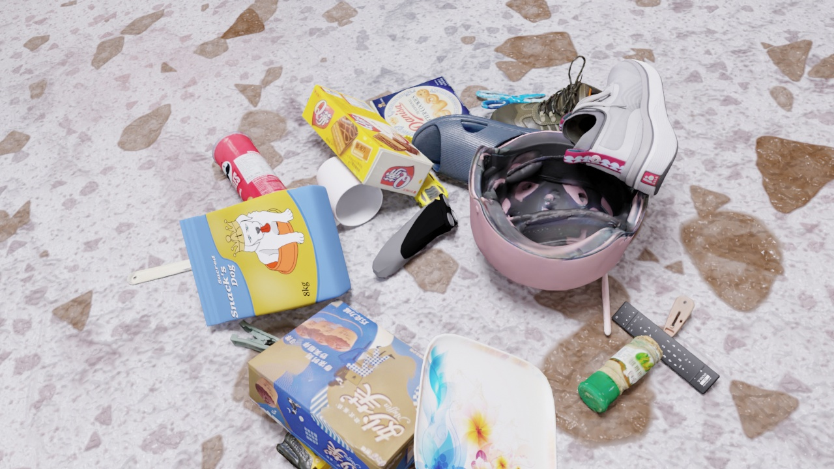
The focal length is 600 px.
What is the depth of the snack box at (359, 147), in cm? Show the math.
Opposite edges: (310, 94), (418, 193)
True size across the line of sight ≈ 23.1 cm
Apparent size = sqrt((418 - 310)^2 + (193 - 94)^2) = 147 px
Distance from the camera = focal length * true size / apparent size = 600 * 23.1 / 147 = 94.3 cm
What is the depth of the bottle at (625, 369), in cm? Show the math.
Opposite edges: (585, 404), (655, 340)
True size across the line of sight ≈ 11.5 cm
Apparent size = sqrt((655 - 585)^2 + (404 - 340)^2) = 95 px
Distance from the camera = focal length * true size / apparent size = 600 * 11.5 / 95 = 72.6 cm
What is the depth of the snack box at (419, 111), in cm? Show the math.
Opposite edges: (370, 101), (469, 112)
True size across the line of sight ≈ 17.2 cm
Apparent size = sqrt((469 - 370)^2 + (112 - 101)^2) = 100 px
Distance from the camera = focal length * true size / apparent size = 600 * 17.2 / 100 = 103.2 cm
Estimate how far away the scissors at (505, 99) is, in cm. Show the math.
Opposite edges: (475, 95), (544, 99)
True size across the line of sight ≈ 11.9 cm
Apparent size = sqrt((544 - 475)^2 + (99 - 95)^2) = 69 px
Distance from the camera = focal length * true size / apparent size = 600 * 11.9 / 69 = 103.5 cm
